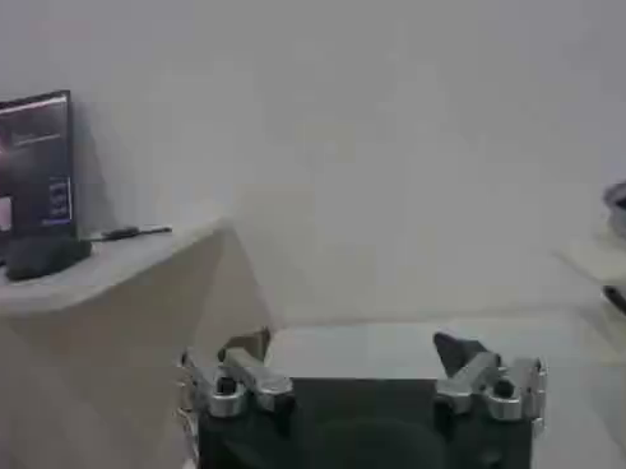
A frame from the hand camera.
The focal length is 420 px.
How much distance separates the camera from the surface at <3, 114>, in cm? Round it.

77 cm

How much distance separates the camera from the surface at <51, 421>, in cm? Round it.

92 cm

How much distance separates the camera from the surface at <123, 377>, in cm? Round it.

85 cm

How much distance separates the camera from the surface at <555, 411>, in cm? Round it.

42 cm

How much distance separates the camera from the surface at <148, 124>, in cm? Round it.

73 cm

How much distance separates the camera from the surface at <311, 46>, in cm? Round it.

64 cm

